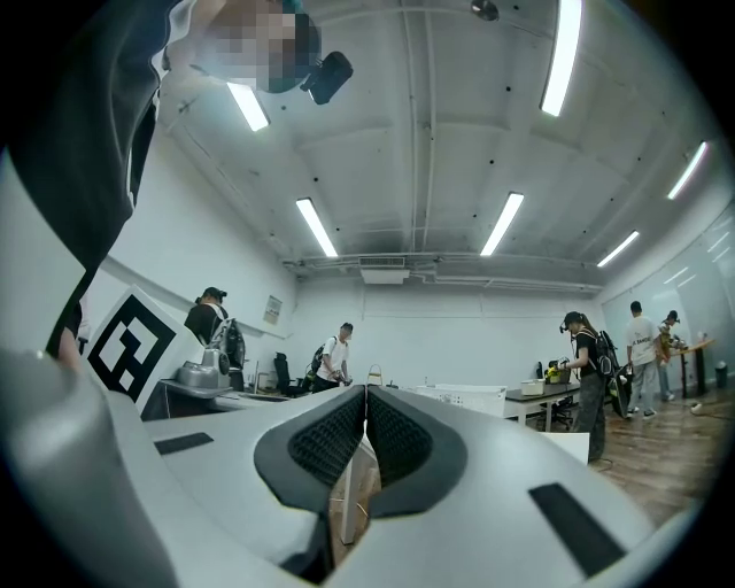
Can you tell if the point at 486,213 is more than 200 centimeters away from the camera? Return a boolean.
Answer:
true
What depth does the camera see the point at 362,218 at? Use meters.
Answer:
That's 2.862 meters.
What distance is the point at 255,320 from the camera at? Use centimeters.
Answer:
287.3 centimeters or so.
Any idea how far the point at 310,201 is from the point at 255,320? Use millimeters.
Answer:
Close to 2323 millimeters.
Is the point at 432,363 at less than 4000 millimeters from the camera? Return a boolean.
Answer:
true
